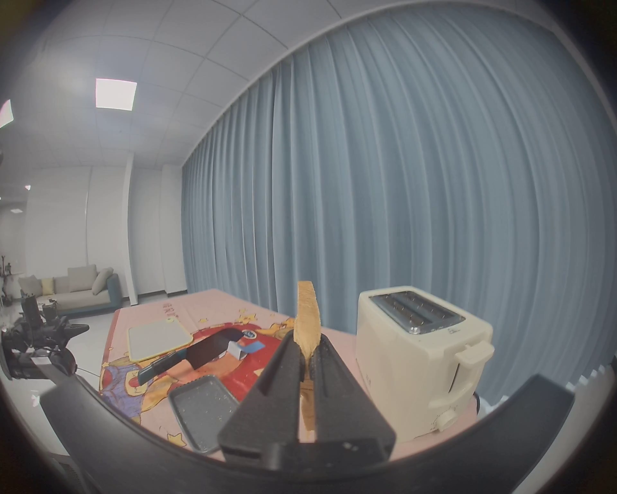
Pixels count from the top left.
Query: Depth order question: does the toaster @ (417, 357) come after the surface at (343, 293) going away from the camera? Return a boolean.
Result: false
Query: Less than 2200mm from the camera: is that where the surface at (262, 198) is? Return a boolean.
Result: true
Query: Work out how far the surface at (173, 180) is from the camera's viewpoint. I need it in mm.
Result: 2821mm
